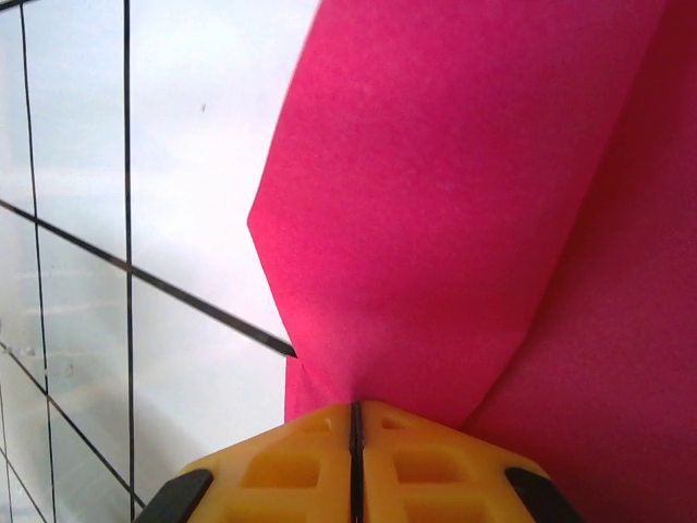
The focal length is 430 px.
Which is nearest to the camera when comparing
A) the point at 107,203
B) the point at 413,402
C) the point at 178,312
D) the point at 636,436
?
the point at 636,436

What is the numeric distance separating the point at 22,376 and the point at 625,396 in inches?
12.77

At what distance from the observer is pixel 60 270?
0.204 metres

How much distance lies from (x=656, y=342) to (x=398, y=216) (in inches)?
1.77

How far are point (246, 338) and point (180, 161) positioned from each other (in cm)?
5.7

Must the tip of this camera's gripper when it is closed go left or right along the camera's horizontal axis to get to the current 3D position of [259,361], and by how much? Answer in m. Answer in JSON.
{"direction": "left", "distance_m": 0.026}

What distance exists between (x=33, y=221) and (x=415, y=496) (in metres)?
0.243

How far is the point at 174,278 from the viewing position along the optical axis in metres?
0.139

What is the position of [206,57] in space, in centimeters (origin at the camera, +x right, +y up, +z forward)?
(-3.8, 5.6, 11.5)

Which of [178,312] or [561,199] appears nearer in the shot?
[561,199]

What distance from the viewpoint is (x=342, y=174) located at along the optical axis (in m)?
0.087

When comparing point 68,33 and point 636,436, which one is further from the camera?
point 68,33

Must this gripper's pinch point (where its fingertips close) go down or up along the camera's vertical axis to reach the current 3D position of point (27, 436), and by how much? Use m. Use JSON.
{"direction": "down", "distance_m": 0.077}

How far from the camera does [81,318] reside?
195mm

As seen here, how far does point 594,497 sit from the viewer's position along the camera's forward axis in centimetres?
6.9

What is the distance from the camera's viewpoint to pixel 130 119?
14.4cm

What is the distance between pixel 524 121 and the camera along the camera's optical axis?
0.216ft

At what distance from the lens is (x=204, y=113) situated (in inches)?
4.67

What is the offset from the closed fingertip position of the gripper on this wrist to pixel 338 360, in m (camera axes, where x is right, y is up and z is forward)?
(-0.004, 0.014, 0.001)

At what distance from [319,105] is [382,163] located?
1.9 centimetres

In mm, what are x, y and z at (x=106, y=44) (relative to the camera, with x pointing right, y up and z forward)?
(-84, 77, 148)

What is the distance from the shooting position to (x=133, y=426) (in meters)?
0.174

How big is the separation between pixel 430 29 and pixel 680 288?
5.5cm

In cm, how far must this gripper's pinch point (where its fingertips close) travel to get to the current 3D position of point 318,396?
1.3

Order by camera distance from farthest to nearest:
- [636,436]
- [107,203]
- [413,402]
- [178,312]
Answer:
[107,203] > [178,312] > [413,402] > [636,436]

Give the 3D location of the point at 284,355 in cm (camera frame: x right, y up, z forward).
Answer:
(-1.6, -2.3, 11.0)
